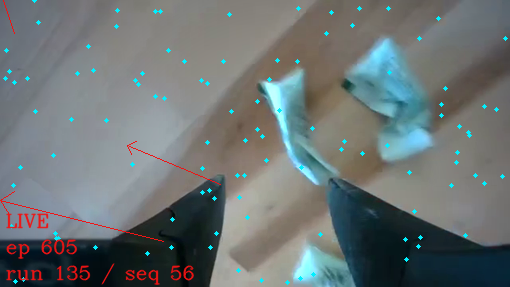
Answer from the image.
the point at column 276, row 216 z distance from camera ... 0.146 m.
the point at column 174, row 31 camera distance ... 0.122 m.
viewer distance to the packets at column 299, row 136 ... 0.121 m.
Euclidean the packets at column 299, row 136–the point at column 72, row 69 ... 0.117 m.
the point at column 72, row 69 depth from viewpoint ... 0.128 m.
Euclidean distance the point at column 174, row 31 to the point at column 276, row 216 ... 0.110 m.
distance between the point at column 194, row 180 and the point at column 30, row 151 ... 0.091 m.
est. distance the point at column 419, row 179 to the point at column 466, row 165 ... 0.025 m.
